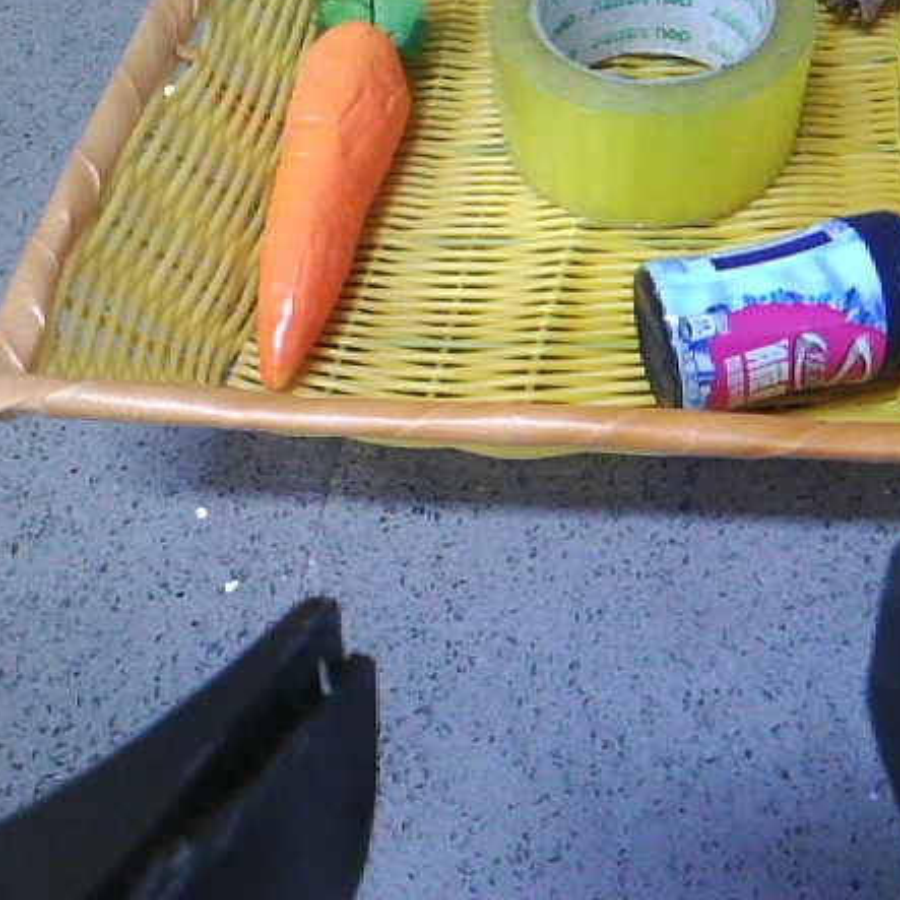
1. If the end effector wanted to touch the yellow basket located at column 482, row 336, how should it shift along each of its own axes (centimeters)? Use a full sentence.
You'd move 4.1 centimeters to the left, 2.8 centimeters down and 21.5 centimeters forward.
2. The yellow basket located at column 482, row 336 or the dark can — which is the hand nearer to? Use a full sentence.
Of the dark can and the yellow basket, the fingertips are closer to the dark can.
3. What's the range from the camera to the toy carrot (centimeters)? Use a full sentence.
Measured from the camera, the toy carrot is 34.3 centimeters away.
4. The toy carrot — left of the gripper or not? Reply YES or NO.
YES
